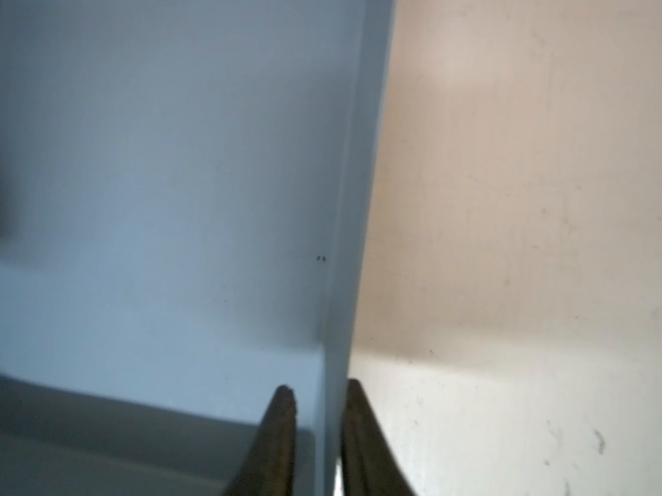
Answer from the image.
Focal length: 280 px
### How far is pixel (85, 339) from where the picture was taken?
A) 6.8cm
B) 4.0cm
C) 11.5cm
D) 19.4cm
C

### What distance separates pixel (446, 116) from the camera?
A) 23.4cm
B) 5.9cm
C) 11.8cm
C

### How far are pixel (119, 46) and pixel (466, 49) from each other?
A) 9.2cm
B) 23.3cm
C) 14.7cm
C

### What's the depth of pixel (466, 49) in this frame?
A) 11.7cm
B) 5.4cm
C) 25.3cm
A

